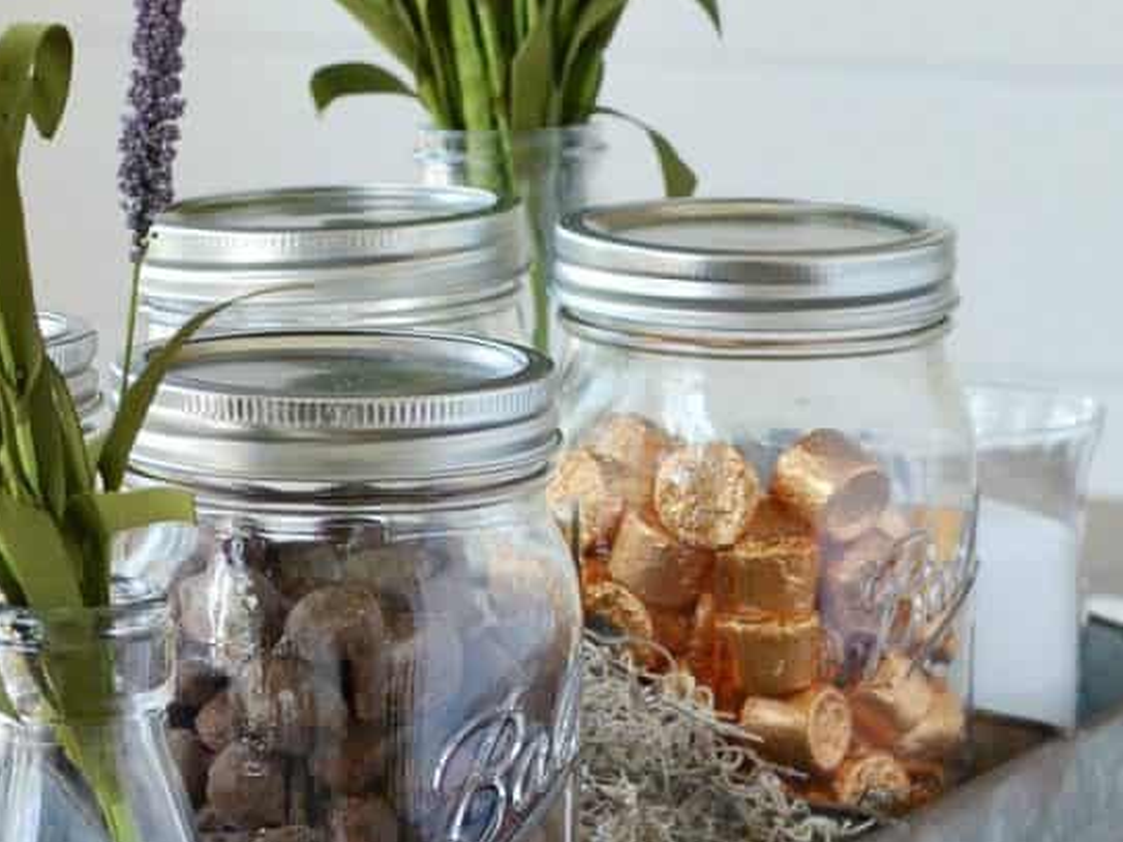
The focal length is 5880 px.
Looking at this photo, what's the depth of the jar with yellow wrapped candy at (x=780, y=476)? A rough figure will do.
122 centimeters
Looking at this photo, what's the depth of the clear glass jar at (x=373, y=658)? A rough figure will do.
107 centimeters
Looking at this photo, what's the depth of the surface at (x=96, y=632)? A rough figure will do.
101 centimeters
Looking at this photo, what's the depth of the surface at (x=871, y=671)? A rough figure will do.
123 centimeters
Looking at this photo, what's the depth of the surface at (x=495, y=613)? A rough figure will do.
109 centimeters
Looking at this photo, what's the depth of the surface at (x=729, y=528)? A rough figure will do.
121 centimeters
